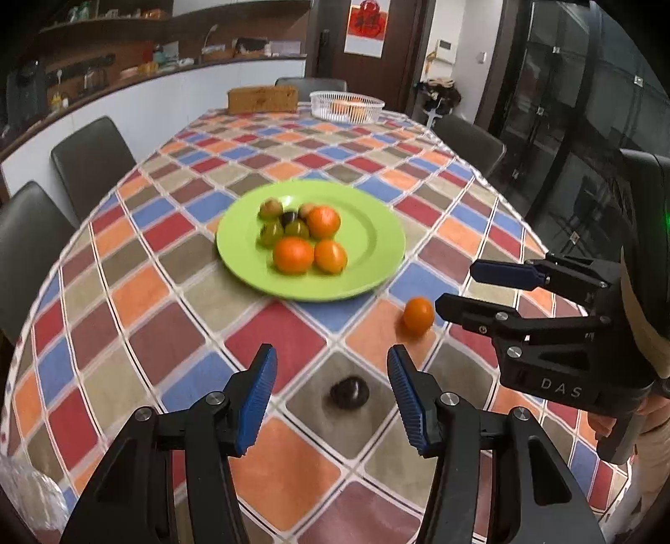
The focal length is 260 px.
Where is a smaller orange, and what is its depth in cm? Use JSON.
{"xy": [419, 314], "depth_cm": 21.7}
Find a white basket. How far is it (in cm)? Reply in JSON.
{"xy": [336, 106], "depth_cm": 66.4}
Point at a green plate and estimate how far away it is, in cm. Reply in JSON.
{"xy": [371, 234], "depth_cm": 31.1}
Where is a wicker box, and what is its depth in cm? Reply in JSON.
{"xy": [277, 97], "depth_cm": 71.4}
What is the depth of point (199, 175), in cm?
40.5
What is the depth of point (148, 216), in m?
0.314
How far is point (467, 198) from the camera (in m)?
0.449
